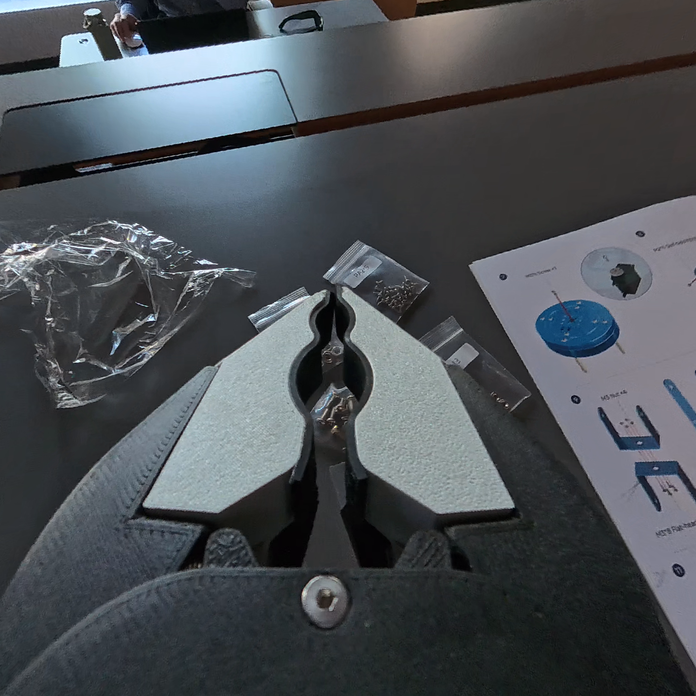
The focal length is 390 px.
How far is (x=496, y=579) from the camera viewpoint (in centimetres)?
5.8

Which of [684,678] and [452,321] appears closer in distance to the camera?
[684,678]

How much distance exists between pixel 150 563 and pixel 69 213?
32.0 centimetres

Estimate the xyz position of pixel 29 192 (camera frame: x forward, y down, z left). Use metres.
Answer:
(0.294, -0.124, 0.251)

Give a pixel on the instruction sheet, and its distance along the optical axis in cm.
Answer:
(659, 366), 23.4 cm

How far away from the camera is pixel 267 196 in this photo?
29.8 cm

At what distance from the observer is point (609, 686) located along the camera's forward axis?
0.046 metres

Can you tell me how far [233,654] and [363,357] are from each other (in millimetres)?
64

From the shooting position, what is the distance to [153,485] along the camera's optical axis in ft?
0.227

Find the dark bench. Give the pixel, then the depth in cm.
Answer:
(376, 205), 29.7 cm

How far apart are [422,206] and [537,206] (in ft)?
0.289

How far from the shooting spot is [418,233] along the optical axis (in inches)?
11.22

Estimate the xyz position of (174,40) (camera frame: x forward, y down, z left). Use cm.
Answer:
(110.6, -92.6, 52.0)

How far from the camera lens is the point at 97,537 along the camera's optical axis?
0.062m

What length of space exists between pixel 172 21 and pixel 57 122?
1057 millimetres

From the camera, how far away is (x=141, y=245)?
0.265m

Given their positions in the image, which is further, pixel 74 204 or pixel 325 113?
pixel 325 113

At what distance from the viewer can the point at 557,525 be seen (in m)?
0.065
